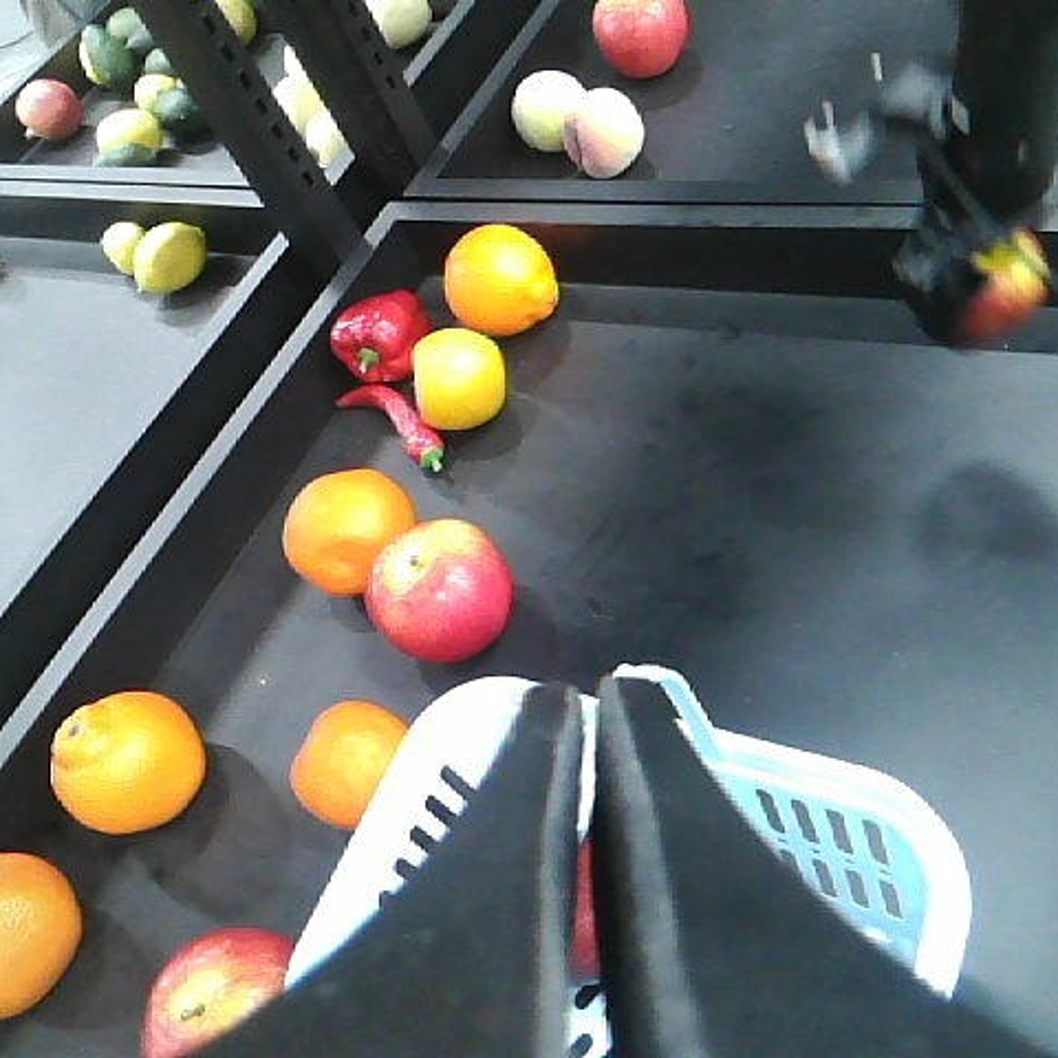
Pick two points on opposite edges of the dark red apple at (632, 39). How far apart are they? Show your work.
Actual size ~ 9.3 cm
Opposite edges: (596, 39), (686, 39)
Apparent size = 686 - 596 = 90 px
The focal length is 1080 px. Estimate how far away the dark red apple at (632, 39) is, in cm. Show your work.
Distance = focal length * actual size / apparent size = 1080 * 9.3 / 90 = 111.6 cm
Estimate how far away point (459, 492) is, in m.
0.863
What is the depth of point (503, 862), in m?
0.079
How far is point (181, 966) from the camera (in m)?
0.599
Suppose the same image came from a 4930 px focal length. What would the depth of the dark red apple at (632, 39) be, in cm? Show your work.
Distance = focal length * actual size / apparent size = 4930 * 9.3 / 90 = 509.4 cm
